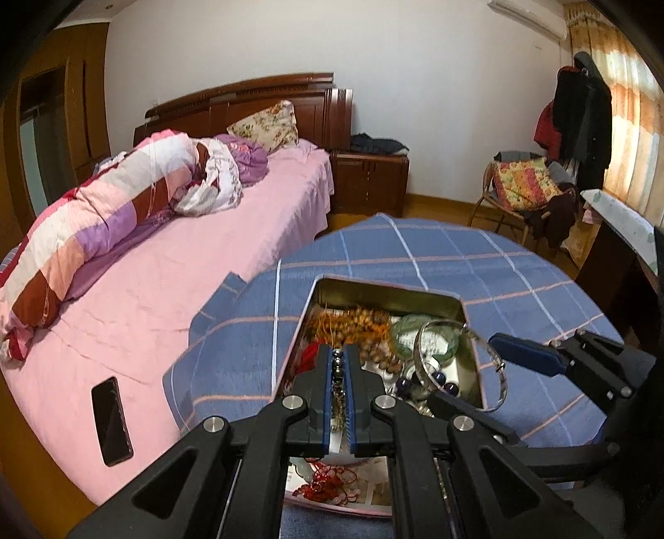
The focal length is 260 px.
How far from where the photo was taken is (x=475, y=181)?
6.222ft

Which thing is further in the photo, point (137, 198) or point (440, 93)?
point (440, 93)

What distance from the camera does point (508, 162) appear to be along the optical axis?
1210 mm

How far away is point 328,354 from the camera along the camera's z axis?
111mm

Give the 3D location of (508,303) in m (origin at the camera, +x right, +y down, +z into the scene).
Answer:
(0.237, 0.023, 0.289)

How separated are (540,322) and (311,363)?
0.304 m

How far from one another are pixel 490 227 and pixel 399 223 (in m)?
1.781

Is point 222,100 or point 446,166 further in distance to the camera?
point 446,166

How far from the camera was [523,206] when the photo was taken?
1089 mm

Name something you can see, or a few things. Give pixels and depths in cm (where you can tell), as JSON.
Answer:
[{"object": "nightstand", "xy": [369, 183], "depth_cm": 163.8}, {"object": "pink sheet", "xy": [174, 299], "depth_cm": 48.1}, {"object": "beaded metal chain", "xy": [337, 369]}, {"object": "bangle", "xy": [461, 365]}, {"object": "black phone", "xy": [112, 421]}]

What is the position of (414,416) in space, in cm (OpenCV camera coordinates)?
(2.5, 4.1, 7.0)

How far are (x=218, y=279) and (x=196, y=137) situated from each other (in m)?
1.786

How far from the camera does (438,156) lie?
1812 mm

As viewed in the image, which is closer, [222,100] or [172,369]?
[172,369]

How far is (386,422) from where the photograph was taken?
0.071 m

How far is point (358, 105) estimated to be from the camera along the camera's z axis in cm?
160.9

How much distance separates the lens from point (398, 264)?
1.111ft

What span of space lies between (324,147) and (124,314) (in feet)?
5.359
